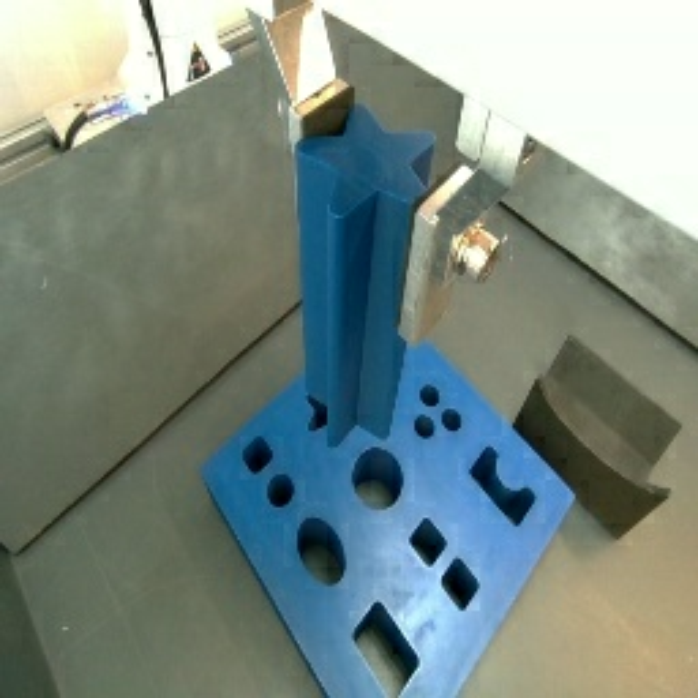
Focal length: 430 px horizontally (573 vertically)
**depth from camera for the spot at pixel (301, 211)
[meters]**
Looks like 0.133 meters.

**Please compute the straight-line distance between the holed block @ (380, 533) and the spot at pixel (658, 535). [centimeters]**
Best guess: 27.5 centimeters.

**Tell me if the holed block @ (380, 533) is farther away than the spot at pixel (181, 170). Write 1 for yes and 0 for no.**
0

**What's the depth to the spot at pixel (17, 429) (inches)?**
The spot at pixel (17, 429) sits about 14.1 inches away.

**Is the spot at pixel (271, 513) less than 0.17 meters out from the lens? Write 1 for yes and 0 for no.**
0

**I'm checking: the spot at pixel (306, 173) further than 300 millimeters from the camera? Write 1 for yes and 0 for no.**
0

